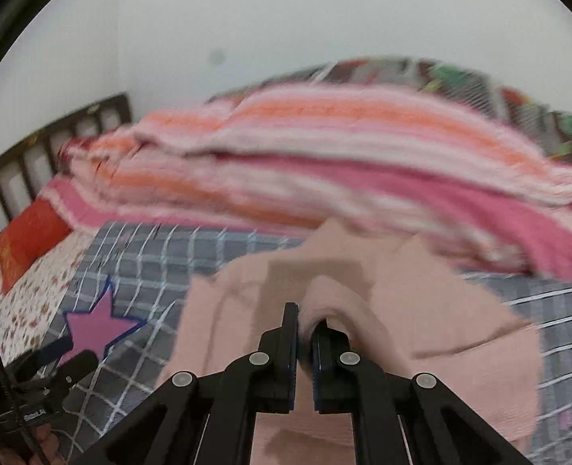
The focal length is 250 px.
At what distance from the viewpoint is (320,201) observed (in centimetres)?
29.8

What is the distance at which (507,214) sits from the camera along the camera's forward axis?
0.198m

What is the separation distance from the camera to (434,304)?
0.703 feet

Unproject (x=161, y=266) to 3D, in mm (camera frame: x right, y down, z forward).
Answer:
(-174, 45, 311)

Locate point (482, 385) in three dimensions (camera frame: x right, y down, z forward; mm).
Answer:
(179, 139, 139)

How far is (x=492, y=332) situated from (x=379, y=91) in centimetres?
33.1

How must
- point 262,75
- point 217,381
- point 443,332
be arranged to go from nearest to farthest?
1. point 217,381
2. point 443,332
3. point 262,75

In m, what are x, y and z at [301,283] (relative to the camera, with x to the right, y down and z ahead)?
(0.016, 0.055, 0.263)

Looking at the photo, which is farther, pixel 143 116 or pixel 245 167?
pixel 143 116

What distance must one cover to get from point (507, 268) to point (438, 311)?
0.128 meters

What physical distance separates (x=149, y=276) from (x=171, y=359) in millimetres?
142

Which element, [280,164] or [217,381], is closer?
[217,381]

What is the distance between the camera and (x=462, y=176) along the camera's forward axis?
215 mm

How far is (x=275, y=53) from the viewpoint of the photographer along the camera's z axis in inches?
18.04

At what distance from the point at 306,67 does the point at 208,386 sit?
20.05 inches

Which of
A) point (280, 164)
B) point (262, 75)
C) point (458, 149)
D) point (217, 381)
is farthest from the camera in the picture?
point (262, 75)

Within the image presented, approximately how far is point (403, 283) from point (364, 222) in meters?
0.088

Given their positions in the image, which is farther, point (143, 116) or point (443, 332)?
point (143, 116)

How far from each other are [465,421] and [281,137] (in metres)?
0.306

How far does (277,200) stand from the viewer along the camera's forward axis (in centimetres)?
32.1

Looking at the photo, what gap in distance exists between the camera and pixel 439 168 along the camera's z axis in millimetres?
224

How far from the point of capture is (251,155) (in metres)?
0.326

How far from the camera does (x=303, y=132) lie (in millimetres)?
281
